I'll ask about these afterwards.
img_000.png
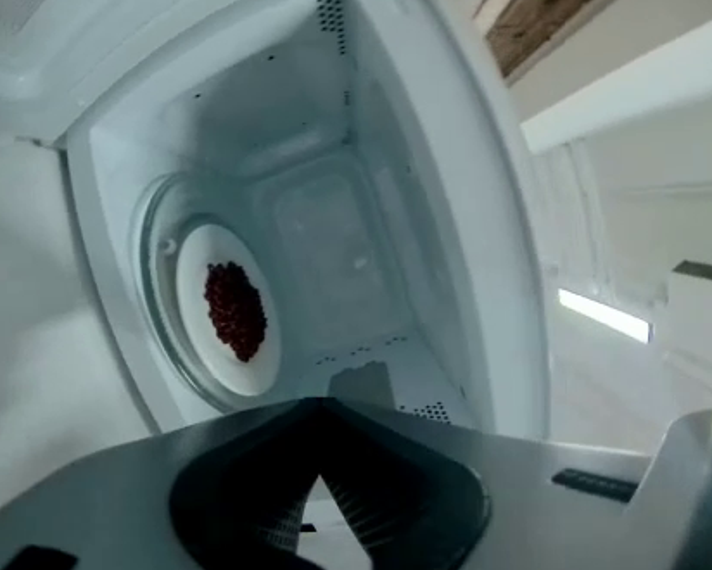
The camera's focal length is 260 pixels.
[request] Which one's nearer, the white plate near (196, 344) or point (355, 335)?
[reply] The white plate near (196, 344).
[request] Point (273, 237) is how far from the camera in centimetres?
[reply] 37.4 centimetres.
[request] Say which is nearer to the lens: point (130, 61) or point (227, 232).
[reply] Point (130, 61).
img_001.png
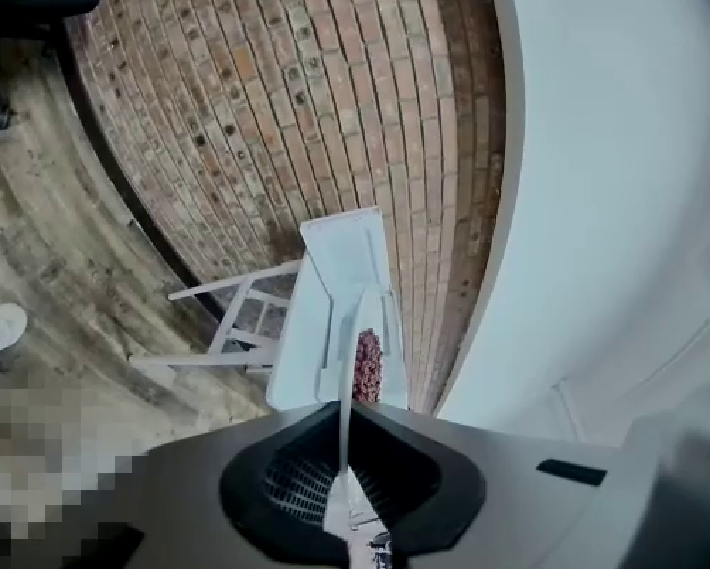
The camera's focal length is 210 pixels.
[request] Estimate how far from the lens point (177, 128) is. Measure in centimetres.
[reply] 48.9 centimetres.
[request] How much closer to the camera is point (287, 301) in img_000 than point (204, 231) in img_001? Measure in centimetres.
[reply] 37.3 centimetres.
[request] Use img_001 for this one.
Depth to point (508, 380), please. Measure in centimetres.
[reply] 147.9 centimetres.
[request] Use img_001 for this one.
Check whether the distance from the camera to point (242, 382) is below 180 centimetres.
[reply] Yes.
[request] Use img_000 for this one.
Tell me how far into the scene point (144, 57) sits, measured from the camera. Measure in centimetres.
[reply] 8.6 centimetres.
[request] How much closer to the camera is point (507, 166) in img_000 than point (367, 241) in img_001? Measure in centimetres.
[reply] 57.0 centimetres.
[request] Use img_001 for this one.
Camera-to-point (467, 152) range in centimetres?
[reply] 61.0 centimetres.
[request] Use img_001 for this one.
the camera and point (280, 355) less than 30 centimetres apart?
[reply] No.
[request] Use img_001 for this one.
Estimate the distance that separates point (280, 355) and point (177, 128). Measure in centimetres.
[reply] 80.2 centimetres.
